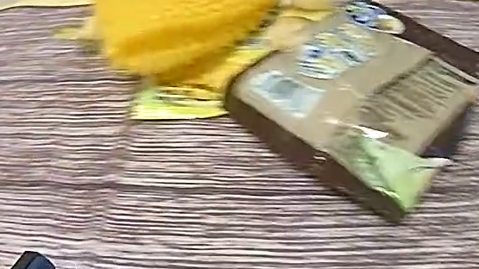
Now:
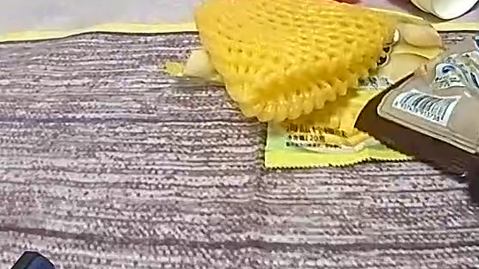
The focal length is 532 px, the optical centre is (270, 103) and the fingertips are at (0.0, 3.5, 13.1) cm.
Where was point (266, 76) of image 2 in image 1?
[134, 33]
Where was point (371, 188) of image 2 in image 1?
[229, 138]
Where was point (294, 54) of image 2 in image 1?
[164, 14]
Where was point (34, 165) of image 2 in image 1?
out of view
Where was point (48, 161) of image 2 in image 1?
out of view
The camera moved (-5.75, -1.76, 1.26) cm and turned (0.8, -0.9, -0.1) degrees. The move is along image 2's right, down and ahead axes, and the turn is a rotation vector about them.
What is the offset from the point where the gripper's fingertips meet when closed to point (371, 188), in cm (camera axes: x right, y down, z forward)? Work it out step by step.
Same point in image 1: (229, 138)
Lens distortion: small
With the camera's turn undone = (229, 138) rotated by (-0.8, 0.9, 0.1) degrees = (237, 145)
Parallax in x = 237 - 371 = -134 px
Pixels from centre = 237 - 270 = -33 px
Depth = (focal length · move right - pixels from centre · move ahead) / parallax = (532 · (-5.75) - (-33) · 1.26) / (-134) = (-3059 - (-41.58)) / (-134) = -3017.42 / (-134) = 22.5 cm
Right of the camera ≈ 4.4 cm
Down from the camera ≈ 3.7 cm
Offset = (right, down, depth) - fingertips = (4.4, 3.7, 22.5) - (0.0, 3.5, 13.1) = (4.4, 0.2, 9.4) cm
If I closed now, would that point be between the fingertips? no
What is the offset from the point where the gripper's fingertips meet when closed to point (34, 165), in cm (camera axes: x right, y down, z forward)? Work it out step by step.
Same point in image 1: out of view, so can't triangulate
Depth by eye ≈ 24.2 cm
Right of the camera ≈ -11.6 cm
Down from the camera ≈ 3.1 cm
Offset = (right, down, depth) - fingertips = (-11.6, 3.1, 24.2) - (0.0, 3.5, 13.1) = (-11.6, -0.4, 11.1) cm
If I closed now, would that point be between the fingertips? no
